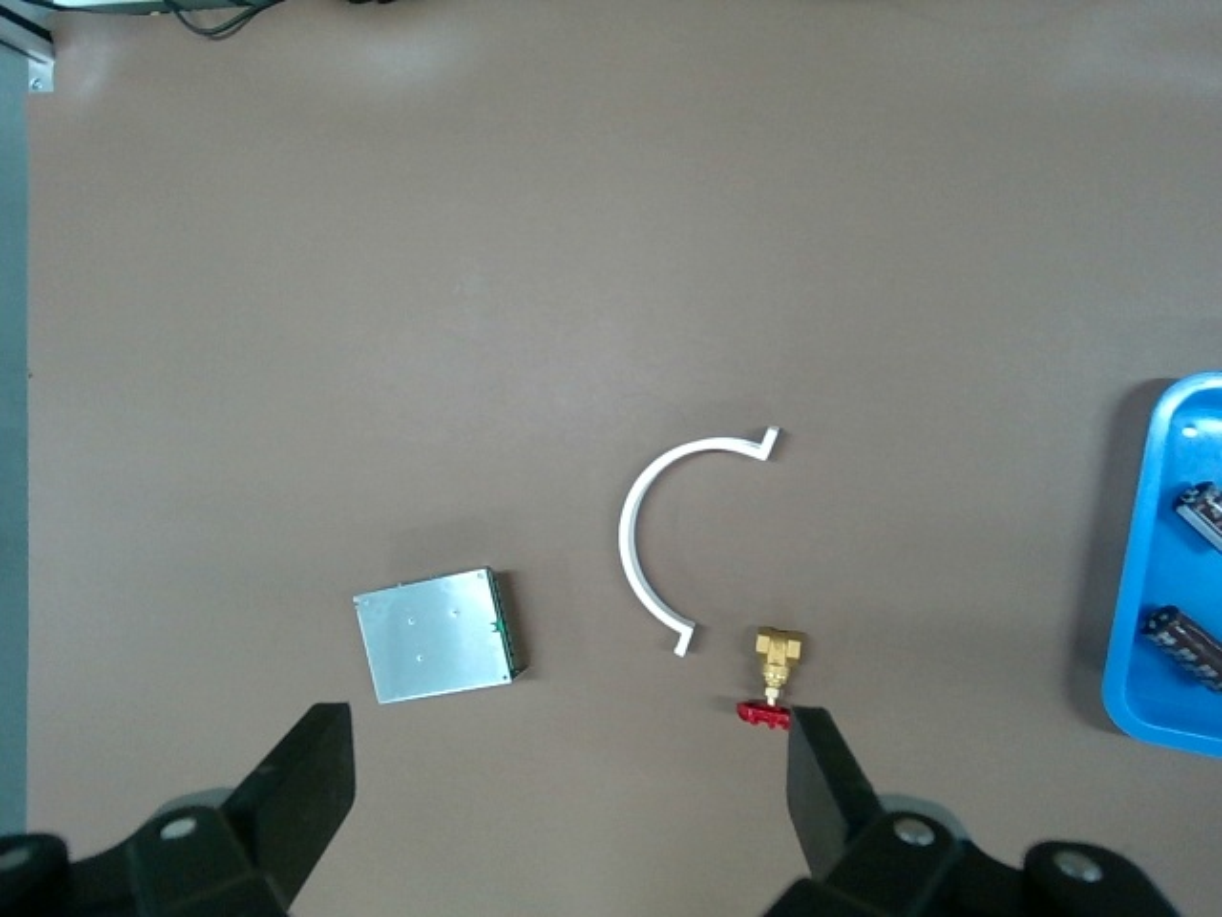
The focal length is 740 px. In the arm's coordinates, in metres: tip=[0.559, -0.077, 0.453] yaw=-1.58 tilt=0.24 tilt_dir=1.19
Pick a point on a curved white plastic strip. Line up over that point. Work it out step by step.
Curved white plastic strip: pixel (722, 444)
Spot straight below the gripper: (730, 540)
Error right in the image ≈ -0.004 m
Error up in the image ≈ 0.079 m
Image right, in the arm's axes = (cos(yaw), sin(yaw)) = (cos(-1.58), sin(-1.58)) = (-0.009, -1.000)
Image up, in the arm's axes = (-sin(yaw), cos(yaw)) = (1.000, -0.009)
Move = error right × image right + error up × image up = -0.004 × (-0.009, -1.000) + 0.079 × (1.000, -0.009) = (0.079, 0.003) m
Goal = tip + move = (0.559, -0.077) + (0.079, 0.003) = (0.638, -0.074) m
Length of the move = √(0.079² + 0.003²) = 0.079 m
Lined up already (within 0.02 m)? 0.079 ≥ 0.02, so no
